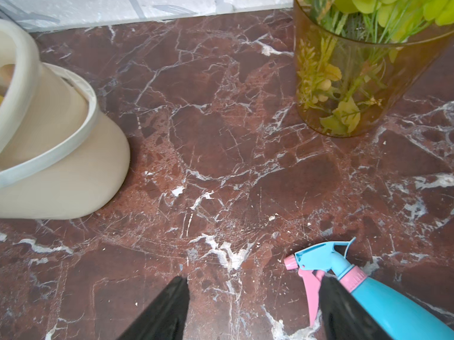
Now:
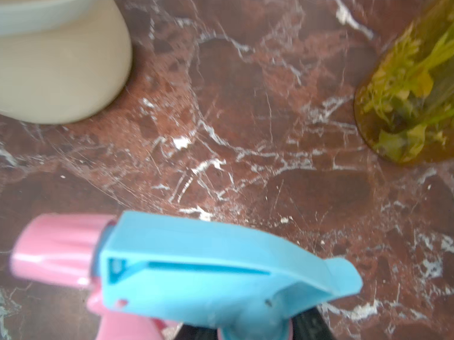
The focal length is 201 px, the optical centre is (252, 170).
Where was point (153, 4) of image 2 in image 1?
[136, 106]
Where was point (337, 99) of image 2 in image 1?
[283, 109]
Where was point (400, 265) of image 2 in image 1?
[384, 218]
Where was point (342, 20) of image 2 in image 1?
[268, 54]
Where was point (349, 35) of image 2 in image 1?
[276, 61]
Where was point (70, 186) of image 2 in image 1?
[110, 254]
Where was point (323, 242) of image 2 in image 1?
[309, 223]
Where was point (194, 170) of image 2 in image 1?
[192, 207]
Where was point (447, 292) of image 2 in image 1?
[439, 225]
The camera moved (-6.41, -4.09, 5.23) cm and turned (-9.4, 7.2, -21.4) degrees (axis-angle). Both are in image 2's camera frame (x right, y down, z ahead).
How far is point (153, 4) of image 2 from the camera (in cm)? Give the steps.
Same point in image 1: (136, 106)
Lens distortion: small, but non-square pixels can throw off triangulation
Estimated depth ~ 28.3 cm
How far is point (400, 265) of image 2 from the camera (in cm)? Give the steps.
Same point in image 1: (384, 218)
Lens distortion: small, but non-square pixels can throw off triangulation
Estimated depth ~ 24.4 cm
